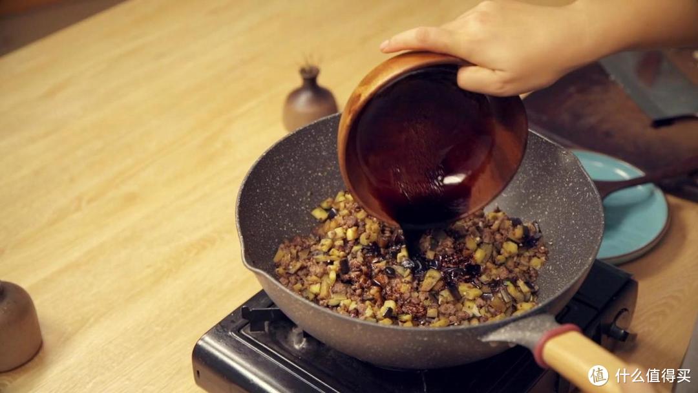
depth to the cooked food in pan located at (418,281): 83 cm
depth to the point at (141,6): 134 cm
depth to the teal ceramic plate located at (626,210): 100 cm
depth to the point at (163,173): 107 cm
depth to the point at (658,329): 89 cm
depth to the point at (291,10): 133 cm
